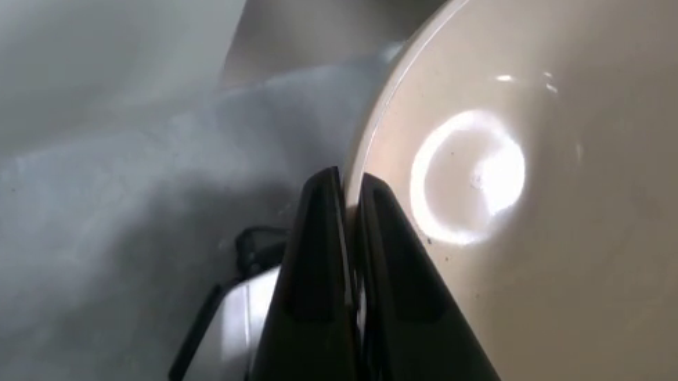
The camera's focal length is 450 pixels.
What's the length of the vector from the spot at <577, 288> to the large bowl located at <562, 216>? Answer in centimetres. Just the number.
2.6

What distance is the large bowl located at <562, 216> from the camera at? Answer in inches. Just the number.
6.7

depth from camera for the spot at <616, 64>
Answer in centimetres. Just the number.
15.1

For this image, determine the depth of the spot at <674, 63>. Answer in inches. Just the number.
5.7

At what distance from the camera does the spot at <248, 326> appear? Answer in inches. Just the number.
19.2

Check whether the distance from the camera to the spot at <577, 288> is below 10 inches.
yes

